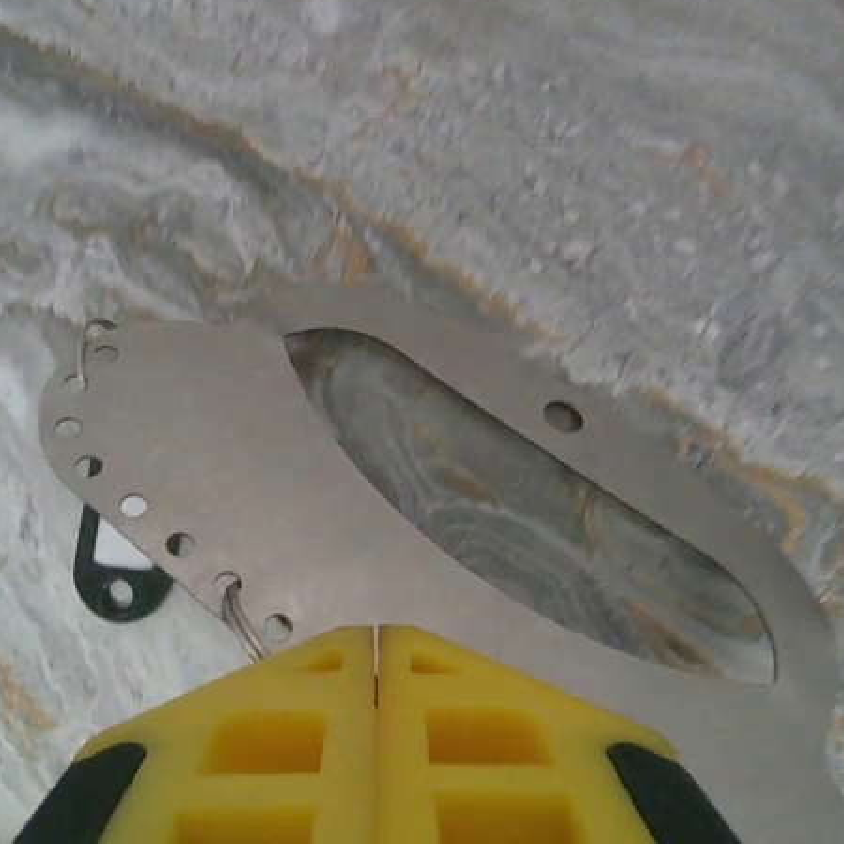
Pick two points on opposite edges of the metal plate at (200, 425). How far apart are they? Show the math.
Actual size ≈ 16.2 cm
Edges: (89, 360), (834, 682)
Size in the image = √((834 − 89)² + (682 − 360)²) = 812 px
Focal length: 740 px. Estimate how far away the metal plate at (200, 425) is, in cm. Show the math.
Depth = focal length × actual size / size in the image = 740 × 16.2 / 812 = 14.8 cm
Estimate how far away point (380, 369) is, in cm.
16.1
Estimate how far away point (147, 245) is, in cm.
17.2
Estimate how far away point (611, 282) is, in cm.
15.7
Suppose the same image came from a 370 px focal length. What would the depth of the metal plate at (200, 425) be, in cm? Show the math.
Depth = focal length × actual size / size in the image = 370 × 16.2 / 812 = 7.4 cm
